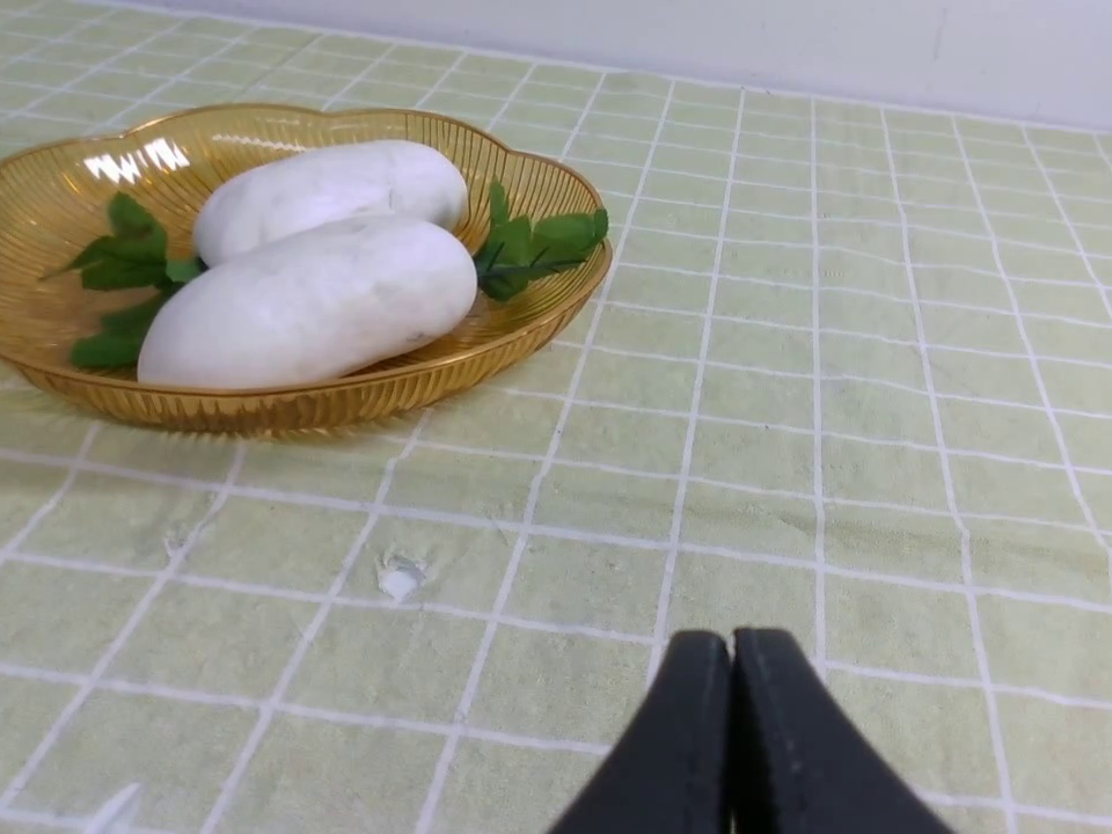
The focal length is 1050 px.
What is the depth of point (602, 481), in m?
0.366
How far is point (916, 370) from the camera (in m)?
0.452
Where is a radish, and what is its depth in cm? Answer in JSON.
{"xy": [333, 183], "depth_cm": 42.6}
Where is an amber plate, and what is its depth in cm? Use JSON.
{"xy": [29, 210], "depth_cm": 42.9}
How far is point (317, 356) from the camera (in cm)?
36.2
